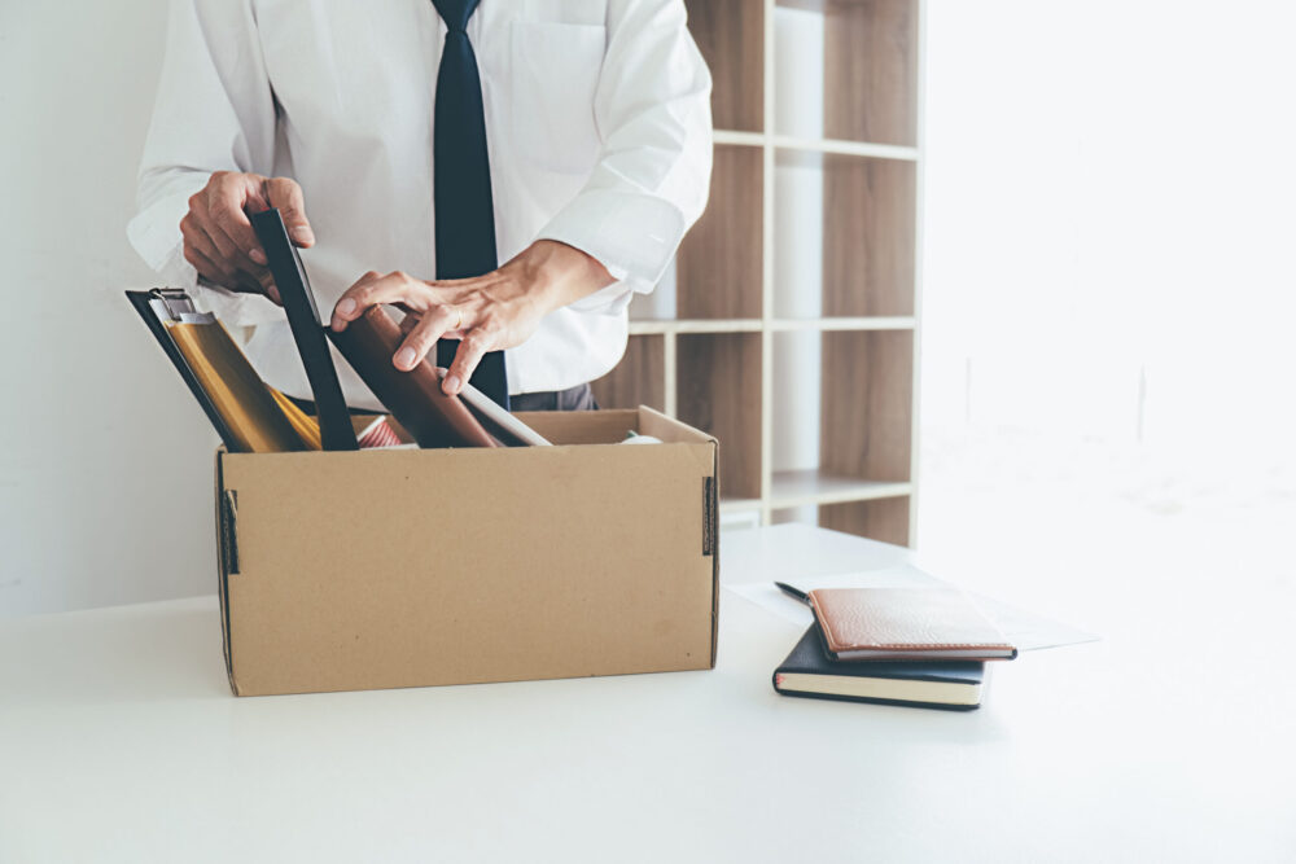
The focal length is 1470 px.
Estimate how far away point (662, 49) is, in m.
1.687
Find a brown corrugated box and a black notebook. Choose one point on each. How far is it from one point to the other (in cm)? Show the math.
Brown corrugated box: at (469, 560), depth ≈ 114.0 cm
Black notebook: at (305, 329), depth ≈ 108.9 cm
Gap across the image ≈ 21.1 cm
Depth gap = 114.0 - 108.9 = 5.1 cm
Straight-line distance = √(gap across the image² + depth gap²) = √(21.1² + 5.1²) = 21.7 cm
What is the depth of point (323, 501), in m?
1.114
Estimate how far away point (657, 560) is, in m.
1.172
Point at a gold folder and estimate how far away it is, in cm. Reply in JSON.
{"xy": [224, 377], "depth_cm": 113.0}
